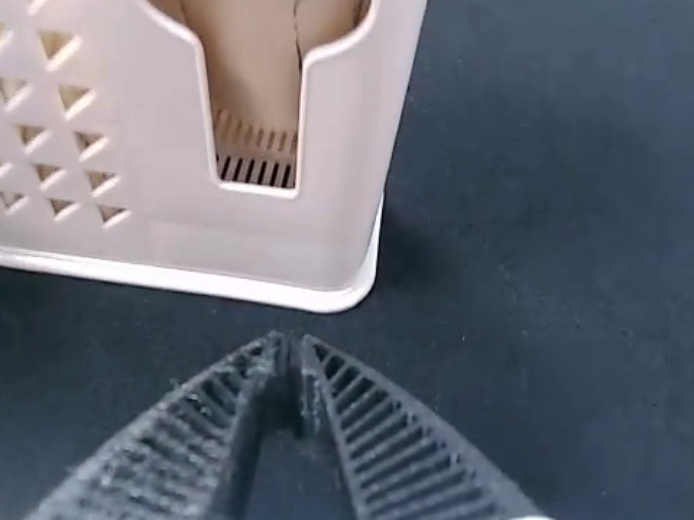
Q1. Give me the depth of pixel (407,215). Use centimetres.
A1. 23.9 cm

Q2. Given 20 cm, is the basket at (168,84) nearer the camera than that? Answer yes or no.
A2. yes

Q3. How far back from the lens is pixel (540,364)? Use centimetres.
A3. 21.1 cm

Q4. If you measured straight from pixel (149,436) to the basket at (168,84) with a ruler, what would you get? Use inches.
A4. 3.2 in

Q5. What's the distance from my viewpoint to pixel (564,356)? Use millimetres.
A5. 213 mm

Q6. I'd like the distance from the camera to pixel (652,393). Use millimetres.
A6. 209 mm

